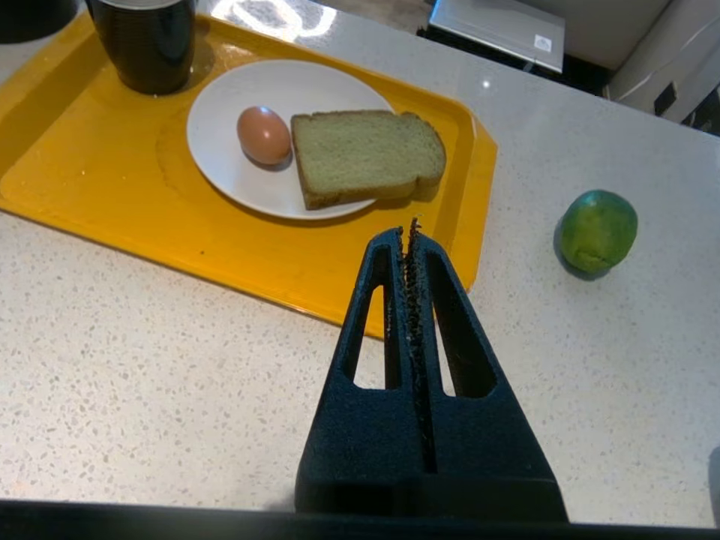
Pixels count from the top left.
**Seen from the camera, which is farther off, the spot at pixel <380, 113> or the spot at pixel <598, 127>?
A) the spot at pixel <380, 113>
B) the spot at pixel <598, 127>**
B) the spot at pixel <598, 127>

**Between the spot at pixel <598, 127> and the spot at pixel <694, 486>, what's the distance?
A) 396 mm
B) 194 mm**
A) 396 mm

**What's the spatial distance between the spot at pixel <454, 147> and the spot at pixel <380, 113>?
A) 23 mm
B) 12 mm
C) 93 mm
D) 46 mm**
C) 93 mm

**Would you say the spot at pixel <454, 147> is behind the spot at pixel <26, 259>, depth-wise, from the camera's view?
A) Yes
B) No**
A) Yes

